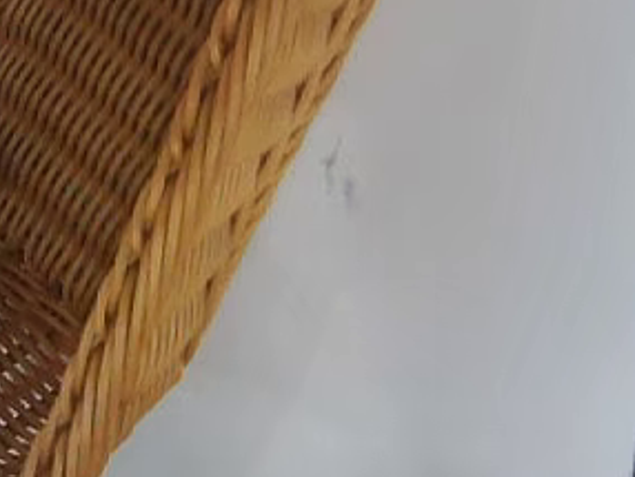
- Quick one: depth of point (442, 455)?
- 306 millimetres
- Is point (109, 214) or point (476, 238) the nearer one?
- point (476, 238)
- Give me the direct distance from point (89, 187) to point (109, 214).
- 12 millimetres
